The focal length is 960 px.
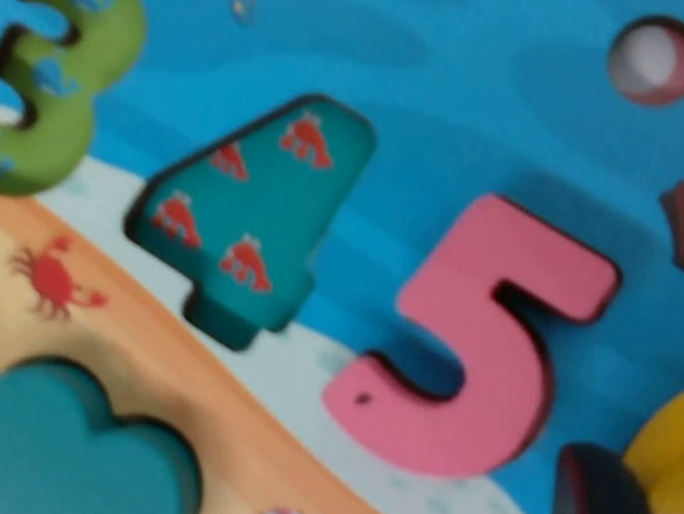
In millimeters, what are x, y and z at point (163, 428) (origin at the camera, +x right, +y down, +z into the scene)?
(-27, 26, 148)

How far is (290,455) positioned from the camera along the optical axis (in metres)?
0.144

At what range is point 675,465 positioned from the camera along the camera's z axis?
116mm

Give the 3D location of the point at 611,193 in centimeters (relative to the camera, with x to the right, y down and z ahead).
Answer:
(3.8, -0.9, 13.5)

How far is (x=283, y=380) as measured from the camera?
14.5 centimetres

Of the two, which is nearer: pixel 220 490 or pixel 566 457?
pixel 566 457

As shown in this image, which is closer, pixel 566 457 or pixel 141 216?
pixel 566 457

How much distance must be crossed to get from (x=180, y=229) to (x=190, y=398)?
0.026 m

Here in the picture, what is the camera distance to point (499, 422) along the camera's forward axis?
13.4cm

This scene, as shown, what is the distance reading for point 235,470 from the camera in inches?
5.75

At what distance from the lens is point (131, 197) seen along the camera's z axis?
150mm

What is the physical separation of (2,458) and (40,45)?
2.54 inches

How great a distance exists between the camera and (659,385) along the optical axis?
13.3cm

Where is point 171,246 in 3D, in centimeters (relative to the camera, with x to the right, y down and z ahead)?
(-2.6, -0.2, 14.9)

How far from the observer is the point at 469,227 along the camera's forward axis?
13.4 centimetres

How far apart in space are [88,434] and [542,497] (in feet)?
0.219

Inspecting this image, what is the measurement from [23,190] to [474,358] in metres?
0.076

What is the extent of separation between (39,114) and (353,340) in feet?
0.203

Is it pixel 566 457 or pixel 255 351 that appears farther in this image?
pixel 255 351

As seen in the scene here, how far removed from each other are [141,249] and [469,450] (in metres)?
0.058

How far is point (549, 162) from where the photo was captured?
137 mm
